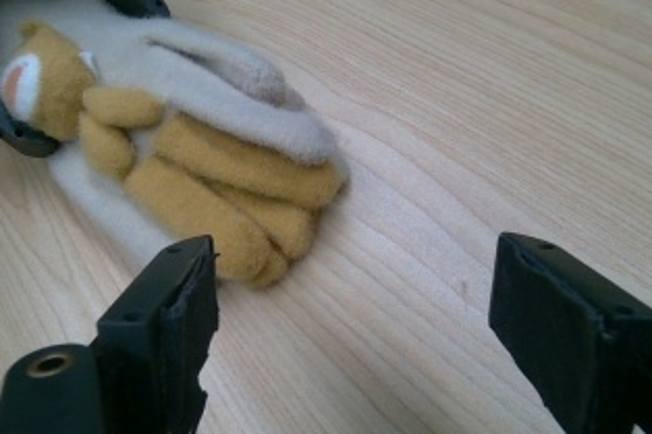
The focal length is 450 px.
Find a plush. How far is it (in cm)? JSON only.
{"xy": [200, 154], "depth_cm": 15.5}
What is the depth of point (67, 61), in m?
0.166
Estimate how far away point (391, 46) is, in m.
0.212
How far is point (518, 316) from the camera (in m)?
0.088
